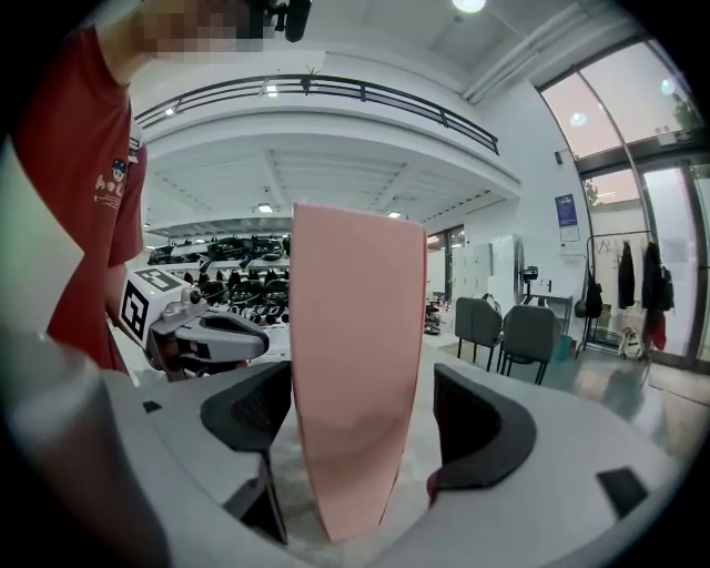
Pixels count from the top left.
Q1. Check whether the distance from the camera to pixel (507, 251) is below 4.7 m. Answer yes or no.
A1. Yes

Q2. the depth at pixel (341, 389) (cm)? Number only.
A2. 6.3

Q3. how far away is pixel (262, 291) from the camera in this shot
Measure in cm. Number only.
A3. 147.4

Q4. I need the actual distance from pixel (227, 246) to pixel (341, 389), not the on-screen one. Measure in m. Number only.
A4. 1.753

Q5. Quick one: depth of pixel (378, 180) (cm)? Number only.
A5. 260.6

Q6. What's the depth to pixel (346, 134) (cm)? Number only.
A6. 133.7

